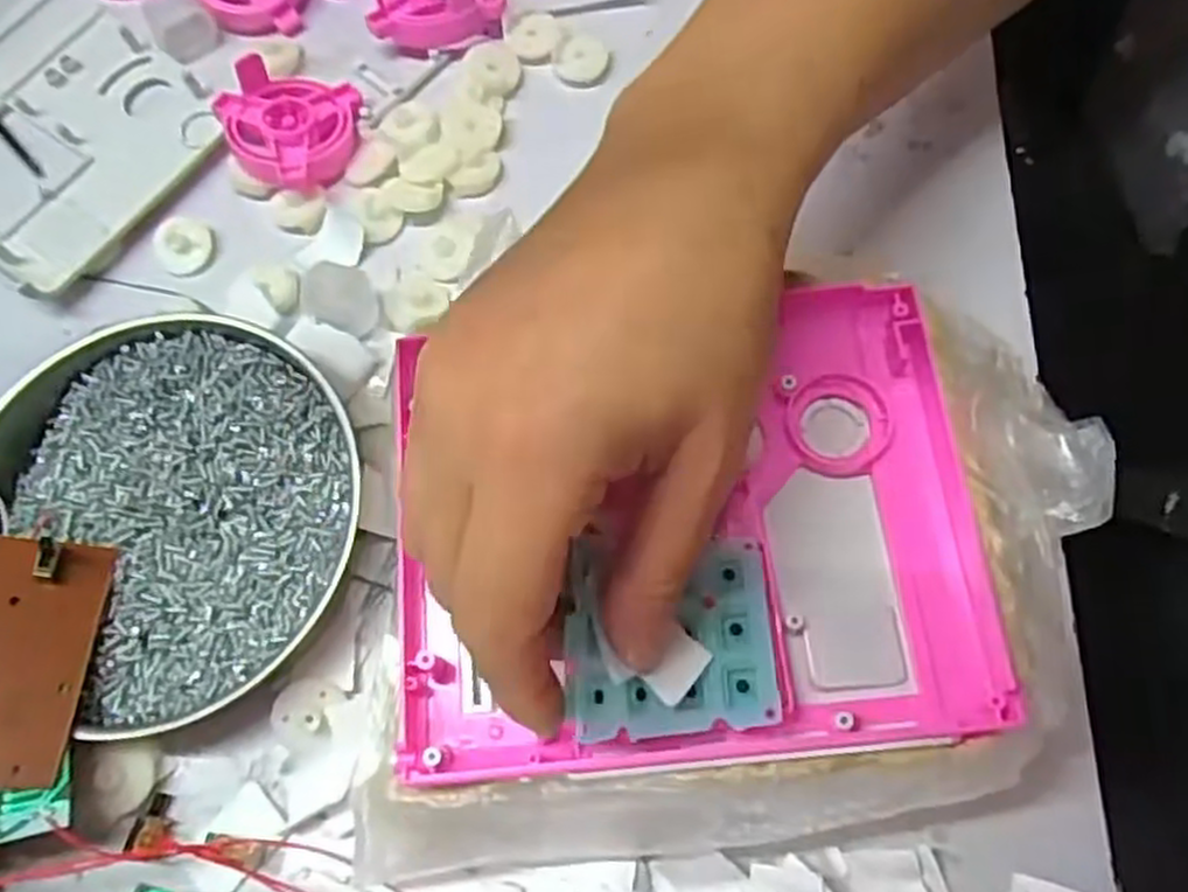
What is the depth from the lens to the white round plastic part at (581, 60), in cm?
36.3
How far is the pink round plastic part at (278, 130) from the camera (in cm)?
34.4
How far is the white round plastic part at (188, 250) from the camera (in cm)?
34.1
